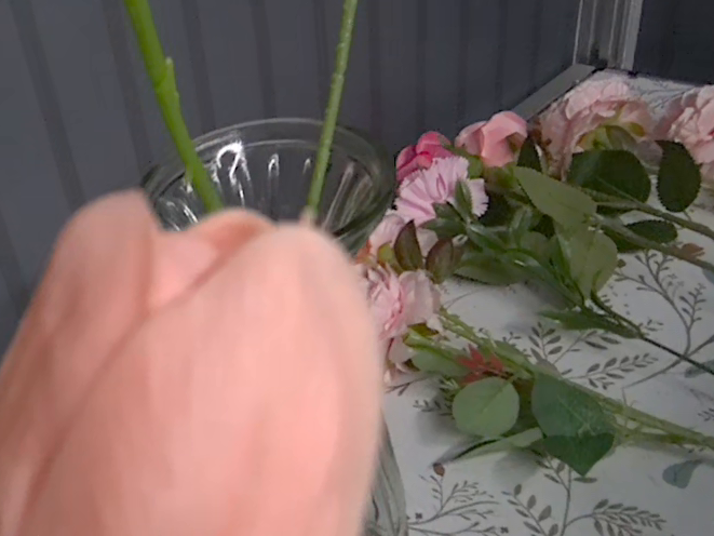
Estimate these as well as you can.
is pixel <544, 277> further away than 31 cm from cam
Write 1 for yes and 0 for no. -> 1
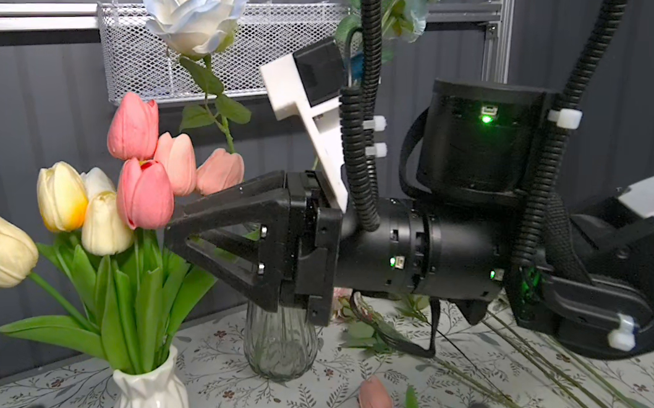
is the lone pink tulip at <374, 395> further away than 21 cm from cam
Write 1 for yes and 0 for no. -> 1
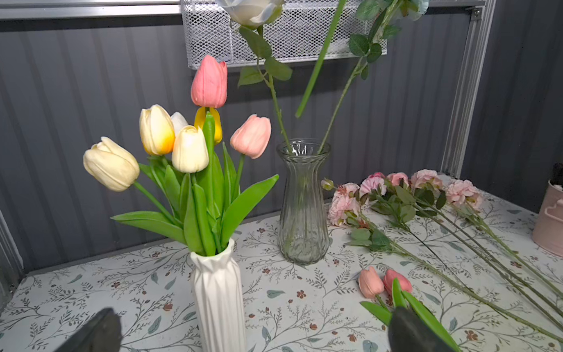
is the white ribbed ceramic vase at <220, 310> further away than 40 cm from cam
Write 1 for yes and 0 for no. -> 0
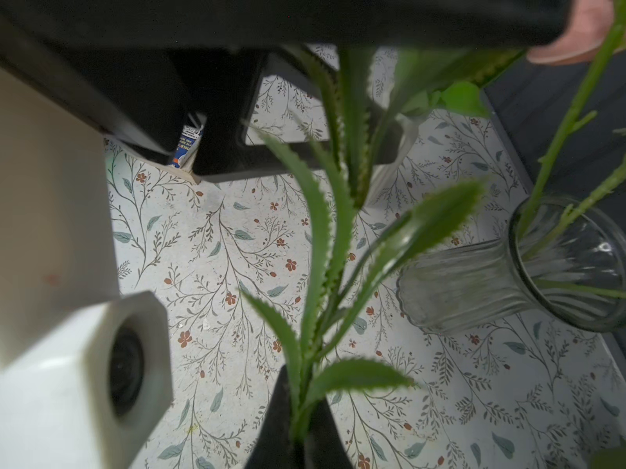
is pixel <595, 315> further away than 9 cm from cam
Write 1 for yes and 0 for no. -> 1
